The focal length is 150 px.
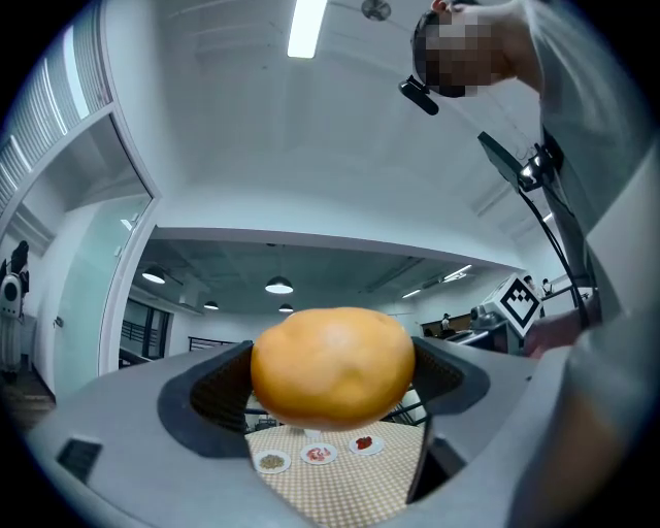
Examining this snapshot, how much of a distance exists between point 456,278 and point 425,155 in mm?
5345

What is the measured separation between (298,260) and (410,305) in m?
6.723

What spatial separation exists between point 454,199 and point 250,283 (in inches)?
260.44

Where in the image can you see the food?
(332,366)

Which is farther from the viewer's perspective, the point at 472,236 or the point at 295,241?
the point at 472,236

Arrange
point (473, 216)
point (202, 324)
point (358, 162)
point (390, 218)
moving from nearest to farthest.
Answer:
1. point (390, 218)
2. point (358, 162)
3. point (473, 216)
4. point (202, 324)

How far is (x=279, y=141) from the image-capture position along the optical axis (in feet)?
5.667

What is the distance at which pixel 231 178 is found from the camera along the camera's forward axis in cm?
147.4

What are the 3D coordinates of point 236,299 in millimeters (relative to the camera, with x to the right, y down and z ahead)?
(-4046, 1432, 5868)

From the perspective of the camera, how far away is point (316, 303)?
6.682 metres

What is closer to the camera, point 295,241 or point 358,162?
point 295,241

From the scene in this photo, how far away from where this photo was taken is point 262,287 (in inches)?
231.19

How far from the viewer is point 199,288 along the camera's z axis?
3.826m

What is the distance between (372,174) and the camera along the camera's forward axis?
2.063 m

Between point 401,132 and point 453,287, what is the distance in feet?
22.359

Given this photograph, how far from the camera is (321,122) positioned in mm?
1593

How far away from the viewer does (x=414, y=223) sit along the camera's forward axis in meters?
1.838

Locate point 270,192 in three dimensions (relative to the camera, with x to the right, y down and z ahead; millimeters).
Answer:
(-659, -782, 1499)
